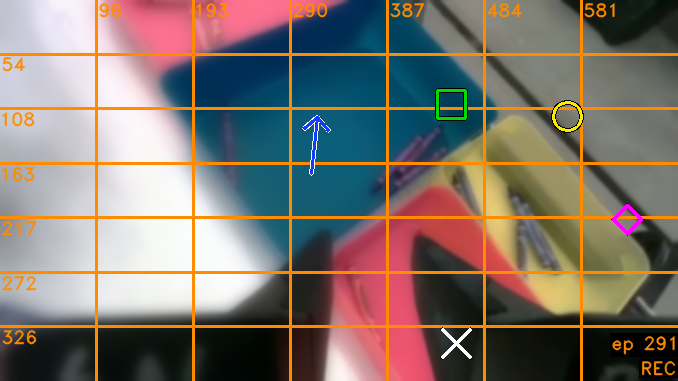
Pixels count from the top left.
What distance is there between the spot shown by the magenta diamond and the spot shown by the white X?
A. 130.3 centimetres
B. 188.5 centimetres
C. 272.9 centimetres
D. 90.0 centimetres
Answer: B.
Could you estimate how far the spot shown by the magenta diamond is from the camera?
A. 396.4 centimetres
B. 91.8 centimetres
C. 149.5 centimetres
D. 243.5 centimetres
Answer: C.
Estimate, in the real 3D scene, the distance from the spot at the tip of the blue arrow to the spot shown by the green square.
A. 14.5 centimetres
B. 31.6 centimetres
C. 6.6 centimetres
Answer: A.
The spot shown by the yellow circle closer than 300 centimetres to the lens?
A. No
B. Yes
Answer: B.
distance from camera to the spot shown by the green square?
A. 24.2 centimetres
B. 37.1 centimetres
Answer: B.
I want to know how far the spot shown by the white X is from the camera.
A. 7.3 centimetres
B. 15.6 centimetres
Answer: A.
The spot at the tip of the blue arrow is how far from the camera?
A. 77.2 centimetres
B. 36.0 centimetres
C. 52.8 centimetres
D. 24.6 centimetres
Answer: B.
